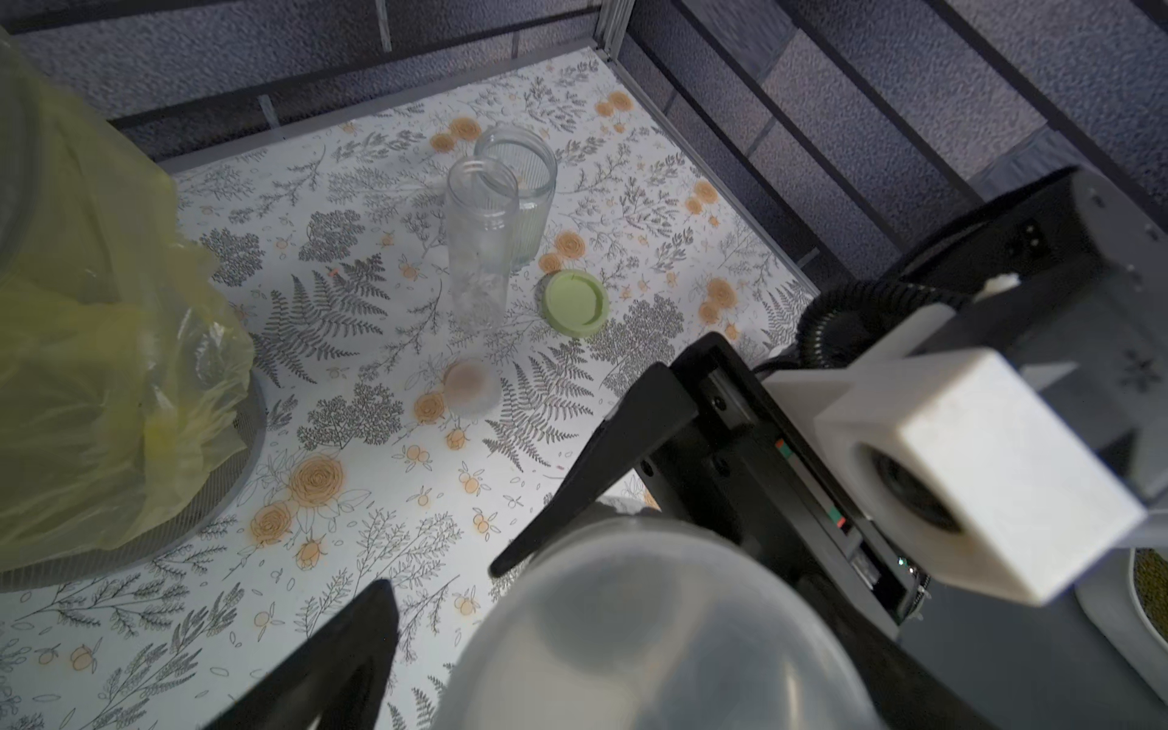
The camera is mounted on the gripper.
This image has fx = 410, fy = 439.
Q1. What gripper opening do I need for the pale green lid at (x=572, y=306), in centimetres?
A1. 8.6

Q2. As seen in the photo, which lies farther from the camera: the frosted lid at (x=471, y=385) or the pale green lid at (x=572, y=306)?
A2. pale green lid

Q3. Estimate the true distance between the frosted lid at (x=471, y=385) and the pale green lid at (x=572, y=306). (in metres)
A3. 0.147

